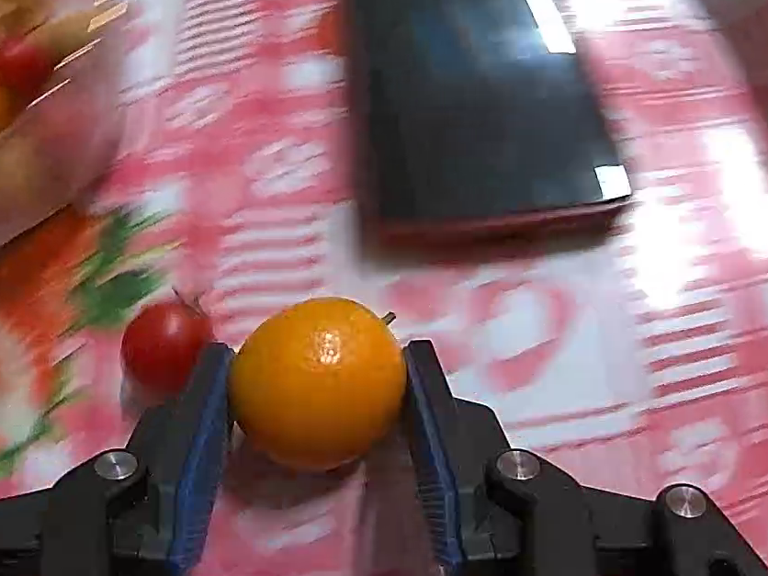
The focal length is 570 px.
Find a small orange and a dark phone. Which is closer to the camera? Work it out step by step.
Small orange: pixel (317, 381), depth ≈ 9.9 cm
Dark phone: pixel (482, 62), depth ≈ 15.9 cm
Comparison: 9.9 < 15.9
Answer: small orange
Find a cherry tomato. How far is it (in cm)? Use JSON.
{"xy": [165, 343], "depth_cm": 12.3}
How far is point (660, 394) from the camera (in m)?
0.112
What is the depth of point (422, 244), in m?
0.144
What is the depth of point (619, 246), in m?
0.133
